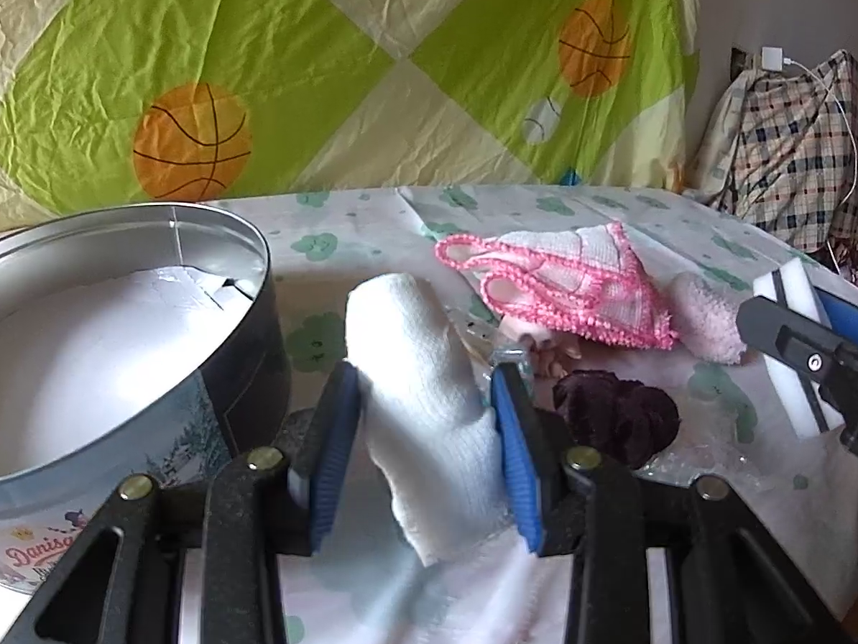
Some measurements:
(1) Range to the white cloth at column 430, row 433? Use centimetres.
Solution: 10.0 centimetres
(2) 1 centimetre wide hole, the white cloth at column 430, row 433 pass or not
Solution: no
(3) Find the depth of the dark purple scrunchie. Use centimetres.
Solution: 14.9 centimetres
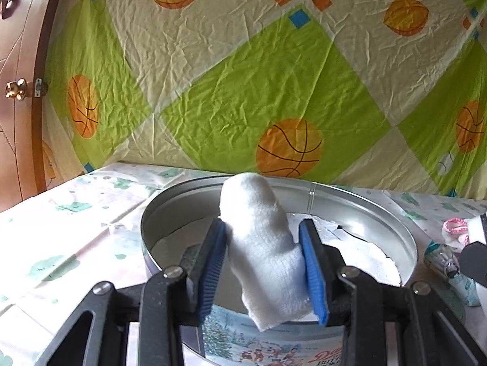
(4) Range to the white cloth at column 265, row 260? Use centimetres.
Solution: 10.1 centimetres
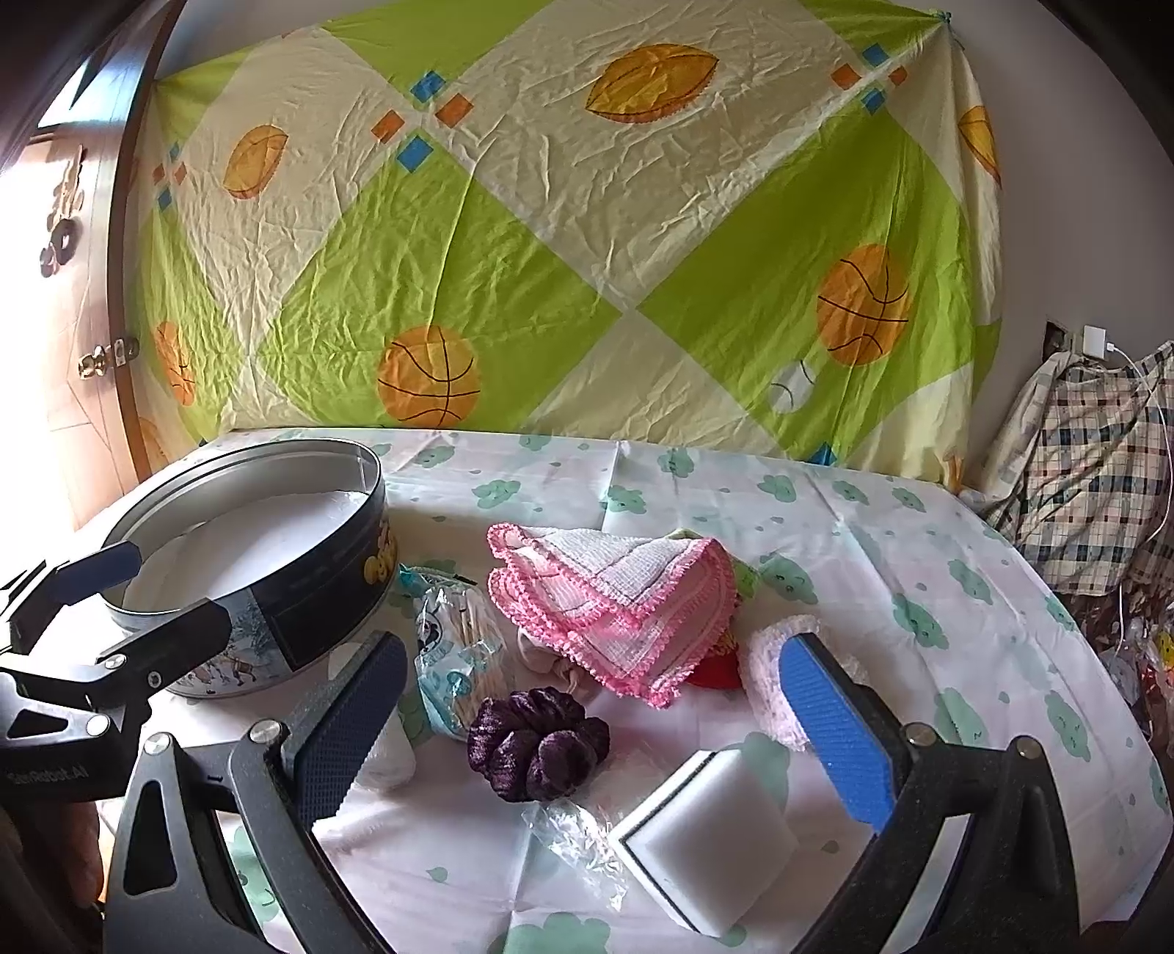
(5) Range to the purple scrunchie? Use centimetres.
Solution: 16.0 centimetres
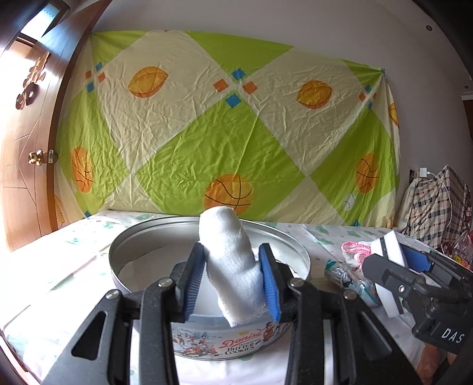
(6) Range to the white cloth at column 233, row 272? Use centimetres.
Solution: 10.1 centimetres
